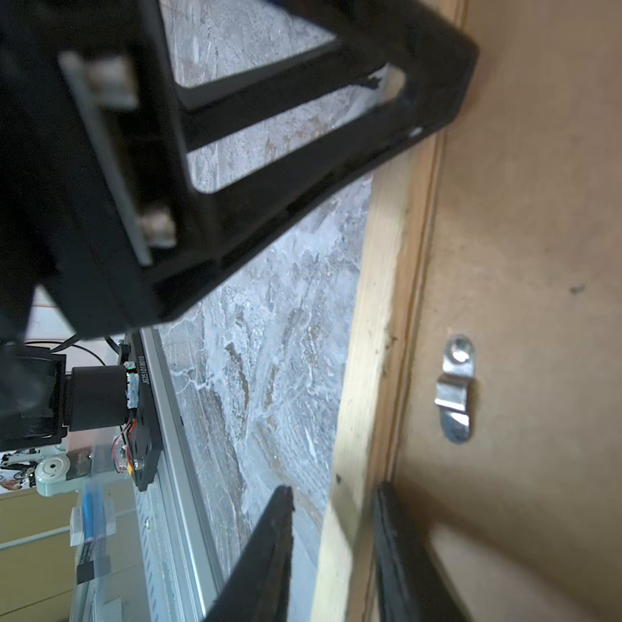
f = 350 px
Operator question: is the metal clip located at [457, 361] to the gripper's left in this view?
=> no
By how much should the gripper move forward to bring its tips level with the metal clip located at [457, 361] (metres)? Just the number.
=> 0.009
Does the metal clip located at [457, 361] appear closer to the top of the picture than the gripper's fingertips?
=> yes
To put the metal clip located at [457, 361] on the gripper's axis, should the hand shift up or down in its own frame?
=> up
